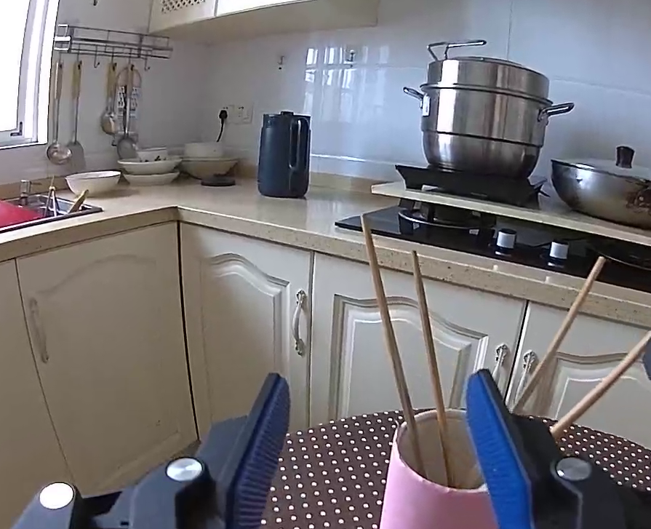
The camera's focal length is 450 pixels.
Is pixel x=595, y=107 less than 210 cm out from the lens? (Y/N)
Answer: Y
Is pixel x=478, y=526 less than 32 cm out from the lens? (Y/N)
Answer: Y
Is pixel x=187, y=386 less than 90 cm out from the lens? (Y/N)
Answer: N
Is pixel x=358, y=156 less than 310 cm out from the lens? (Y/N)
Answer: Y
Is pixel x=228, y=257 less than 240 cm out from the lens? (Y/N)
Answer: Y
